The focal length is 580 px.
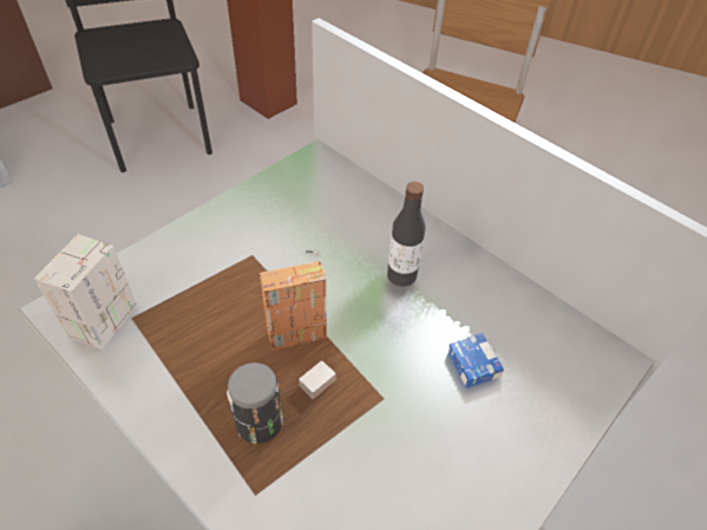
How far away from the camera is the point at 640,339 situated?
3.396 feet

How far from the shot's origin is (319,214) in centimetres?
125.5

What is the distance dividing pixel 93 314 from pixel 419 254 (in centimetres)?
56.2

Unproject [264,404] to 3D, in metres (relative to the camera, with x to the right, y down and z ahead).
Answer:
(-0.124, 0.197, 0.835)

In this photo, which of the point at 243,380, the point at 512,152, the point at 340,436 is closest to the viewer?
the point at 243,380

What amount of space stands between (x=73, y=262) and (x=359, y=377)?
1.609 feet

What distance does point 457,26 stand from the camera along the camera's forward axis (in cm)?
228.7

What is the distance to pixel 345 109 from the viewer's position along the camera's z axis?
1287 millimetres

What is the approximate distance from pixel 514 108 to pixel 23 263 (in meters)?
1.993

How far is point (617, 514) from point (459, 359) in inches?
44.19

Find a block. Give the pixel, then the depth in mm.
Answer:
(316, 379), 967 mm

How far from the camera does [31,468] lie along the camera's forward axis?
5.850 ft

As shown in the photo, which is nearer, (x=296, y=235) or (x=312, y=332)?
(x=312, y=332)

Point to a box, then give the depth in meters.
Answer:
[475,360], 0.996 meters

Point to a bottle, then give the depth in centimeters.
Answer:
[407, 239], 103.0 centimeters

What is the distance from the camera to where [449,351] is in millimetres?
1027

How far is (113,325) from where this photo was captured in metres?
1.033

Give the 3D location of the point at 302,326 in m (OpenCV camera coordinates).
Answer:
(-0.086, 0.104, 1.000)

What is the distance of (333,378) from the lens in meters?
0.981

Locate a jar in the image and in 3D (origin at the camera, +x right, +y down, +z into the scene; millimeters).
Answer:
[255, 403], at (-136, 192, 823)

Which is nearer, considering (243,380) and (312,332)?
(243,380)
